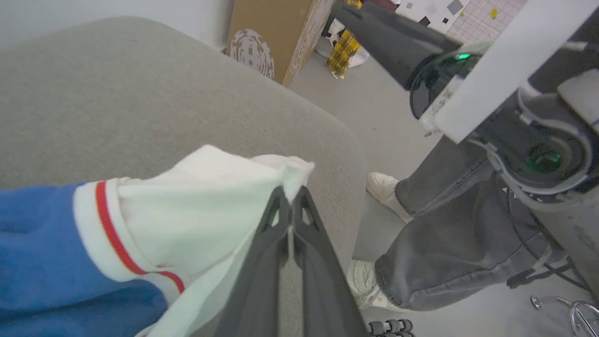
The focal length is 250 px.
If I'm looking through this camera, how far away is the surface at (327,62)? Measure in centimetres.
about 128.6 cm
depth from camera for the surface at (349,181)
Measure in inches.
about 13.2 in
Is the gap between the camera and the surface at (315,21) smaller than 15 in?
no
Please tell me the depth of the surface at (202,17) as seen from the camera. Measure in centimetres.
about 76.8 cm
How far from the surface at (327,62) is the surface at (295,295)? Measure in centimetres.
about 126.3 cm
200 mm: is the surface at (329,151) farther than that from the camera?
yes
